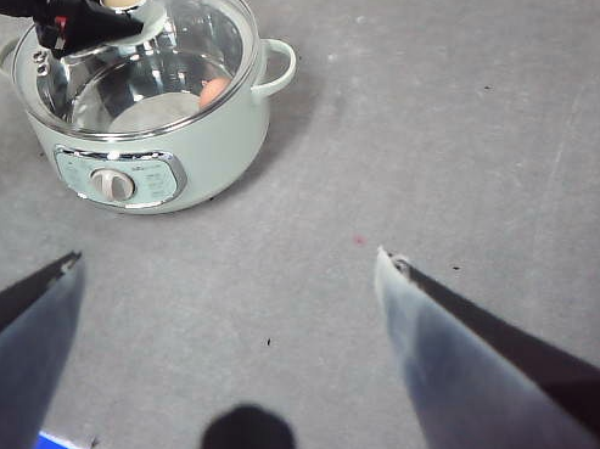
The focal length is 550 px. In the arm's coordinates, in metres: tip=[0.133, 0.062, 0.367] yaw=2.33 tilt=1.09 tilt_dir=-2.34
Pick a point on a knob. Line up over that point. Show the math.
Knob: pixel (116, 185)
Spot straight below the gripper: below the picture
Offset right in the picture ≈ -0.132 m
Offset up in the picture ≈ 0.240 m
Picture right, in the arm's axes = (cos(yaw), sin(yaw)) = (cos(2.33), sin(2.33)) = (-0.688, 0.725)
Picture up, in the arm's axes = (-sin(yaw), cos(yaw)) = (-0.725, -0.688)
Move = offset right × picture right + offset up × picture up = -0.132 × (-0.688, 0.725) + 0.240 × (-0.725, -0.688) = (-0.083, -0.261) m
Target = tip + move = (0.133, 0.062) + (-0.083, -0.261) = (0.050, -0.199) m
Distance to move = √((-0.083)² + (-0.261)²) = 0.274 m
Lined up already (within 0.02 m)? 0.274 ≥ 0.02, so no
